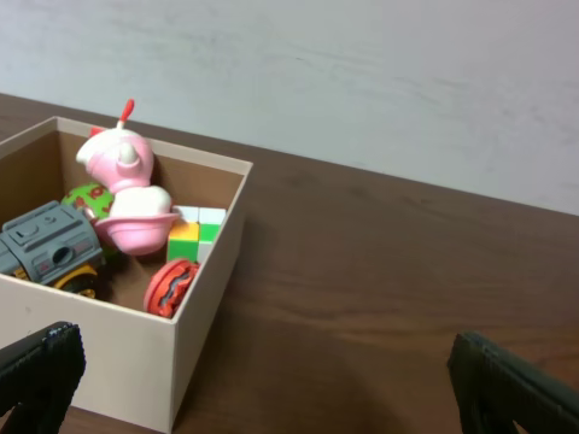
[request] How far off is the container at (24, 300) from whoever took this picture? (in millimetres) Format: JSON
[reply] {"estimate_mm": 180}
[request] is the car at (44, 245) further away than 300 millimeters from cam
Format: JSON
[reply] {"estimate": false}
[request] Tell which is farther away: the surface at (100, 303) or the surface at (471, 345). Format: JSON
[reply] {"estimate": "surface at (100, 303)"}
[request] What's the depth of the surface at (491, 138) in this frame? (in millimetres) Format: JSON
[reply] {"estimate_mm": 572}
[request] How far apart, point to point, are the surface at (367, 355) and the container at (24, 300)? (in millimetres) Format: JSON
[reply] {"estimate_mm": 244}
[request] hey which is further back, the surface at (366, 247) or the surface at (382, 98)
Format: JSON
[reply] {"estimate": "surface at (382, 98)"}
